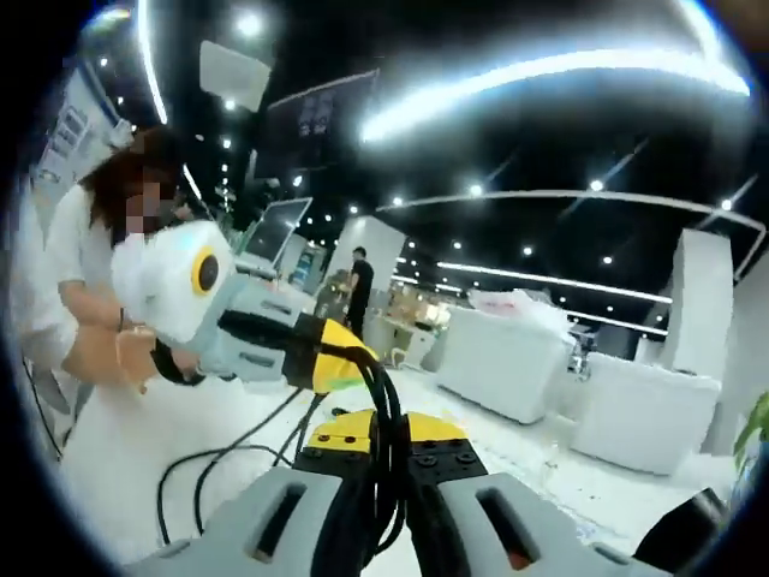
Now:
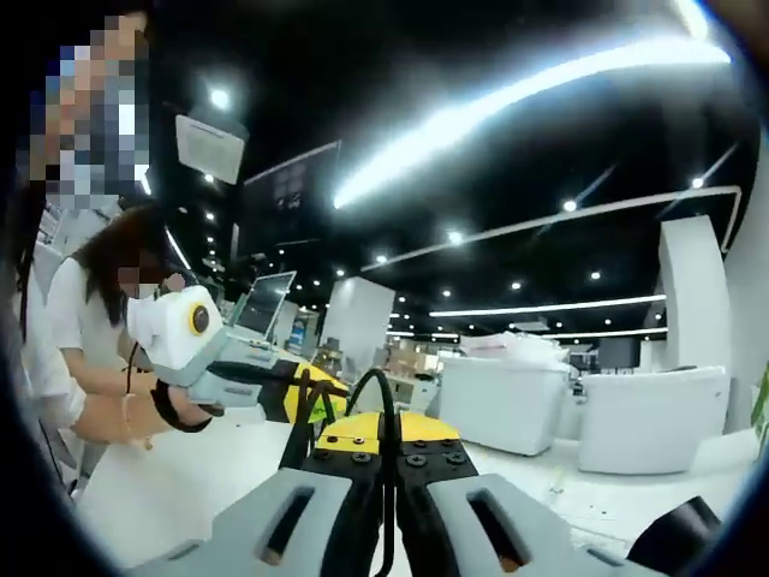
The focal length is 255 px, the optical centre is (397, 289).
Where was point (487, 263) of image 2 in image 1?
[502, 223]
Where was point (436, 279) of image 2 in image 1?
[449, 230]
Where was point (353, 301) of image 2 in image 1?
[363, 240]
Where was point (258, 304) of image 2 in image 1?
[267, 235]
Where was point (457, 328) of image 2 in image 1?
[462, 283]
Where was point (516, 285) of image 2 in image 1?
[527, 250]
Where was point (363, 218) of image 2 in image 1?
[386, 156]
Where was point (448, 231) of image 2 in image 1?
[469, 183]
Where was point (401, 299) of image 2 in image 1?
[411, 245]
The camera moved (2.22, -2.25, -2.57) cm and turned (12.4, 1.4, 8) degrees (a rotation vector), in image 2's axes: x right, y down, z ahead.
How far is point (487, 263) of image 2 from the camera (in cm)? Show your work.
Same point in image 1: (502, 223)
Lens distortion: too large to triangulate
Depth ≈ 416.1 cm
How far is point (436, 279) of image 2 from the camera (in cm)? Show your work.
Same point in image 1: (449, 230)
Lens distortion: small
With the camera's turn undone = (449, 230) rotated by (-12.4, -1.4, -8) degrees = (437, 280)
Disparity in x = 437 − 436 = 1 px, too small to triangulate
Depth ≈ 514.0 cm
